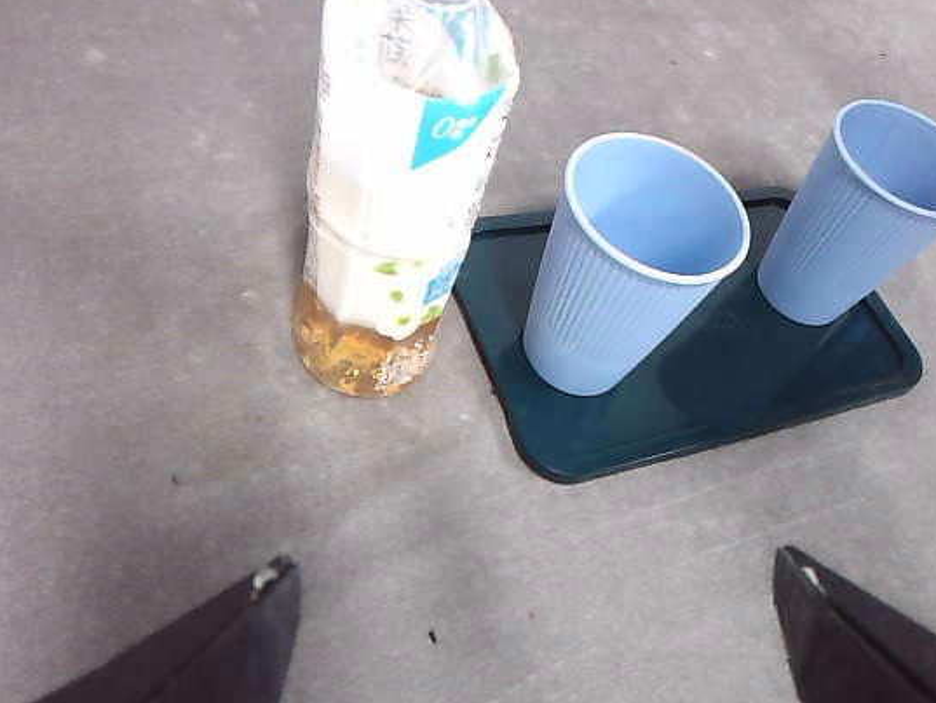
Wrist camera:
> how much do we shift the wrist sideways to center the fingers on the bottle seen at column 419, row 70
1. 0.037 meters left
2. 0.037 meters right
1
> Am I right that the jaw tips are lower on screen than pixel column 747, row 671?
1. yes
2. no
2
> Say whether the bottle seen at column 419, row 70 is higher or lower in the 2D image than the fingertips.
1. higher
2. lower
1
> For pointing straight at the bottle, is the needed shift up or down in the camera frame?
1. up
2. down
1
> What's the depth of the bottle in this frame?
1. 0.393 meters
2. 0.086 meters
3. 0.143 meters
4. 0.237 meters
4
